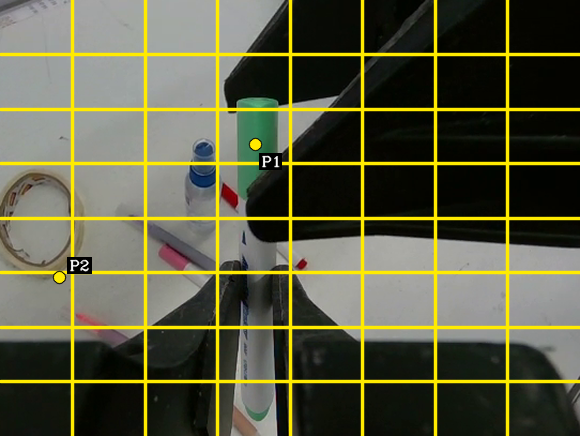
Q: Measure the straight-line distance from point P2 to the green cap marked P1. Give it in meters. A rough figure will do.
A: ~0.33 meters.
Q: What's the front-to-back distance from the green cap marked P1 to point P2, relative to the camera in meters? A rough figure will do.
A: ~0.25 meters.
